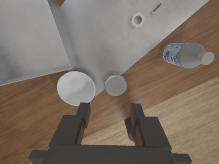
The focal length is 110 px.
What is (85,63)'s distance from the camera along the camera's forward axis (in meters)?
0.397

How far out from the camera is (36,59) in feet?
1.252

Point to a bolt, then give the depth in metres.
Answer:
(155, 9), 0.343 metres

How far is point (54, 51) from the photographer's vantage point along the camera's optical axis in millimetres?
376

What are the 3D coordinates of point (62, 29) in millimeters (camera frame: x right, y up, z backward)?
(-136, 149, -311)

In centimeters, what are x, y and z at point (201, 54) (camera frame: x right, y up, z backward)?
(21.7, 6.4, -25.6)

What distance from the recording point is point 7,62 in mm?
381

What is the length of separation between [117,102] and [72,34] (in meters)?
0.308

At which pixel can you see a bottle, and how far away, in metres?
[186, 54], 0.284 metres

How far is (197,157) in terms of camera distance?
1524 millimetres

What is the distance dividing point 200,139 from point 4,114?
198.0 centimetres

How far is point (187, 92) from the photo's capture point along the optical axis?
3.814 ft

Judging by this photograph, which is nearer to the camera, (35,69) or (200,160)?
(35,69)

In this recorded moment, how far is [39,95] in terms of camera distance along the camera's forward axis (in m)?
0.433

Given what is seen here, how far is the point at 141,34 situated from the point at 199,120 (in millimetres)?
1473

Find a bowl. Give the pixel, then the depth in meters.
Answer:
(76, 88), 0.424 meters

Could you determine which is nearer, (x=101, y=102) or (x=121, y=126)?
(x=101, y=102)

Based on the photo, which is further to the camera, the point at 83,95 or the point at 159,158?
the point at 83,95

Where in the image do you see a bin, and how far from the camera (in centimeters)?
(33,40), 36.1 centimeters

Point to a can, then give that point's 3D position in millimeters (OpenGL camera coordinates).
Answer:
(115, 85), at (23, -12, -394)

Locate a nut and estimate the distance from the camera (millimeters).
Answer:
(141,18), 345 millimeters

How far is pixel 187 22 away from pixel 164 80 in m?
0.210

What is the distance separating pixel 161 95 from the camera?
45.6cm
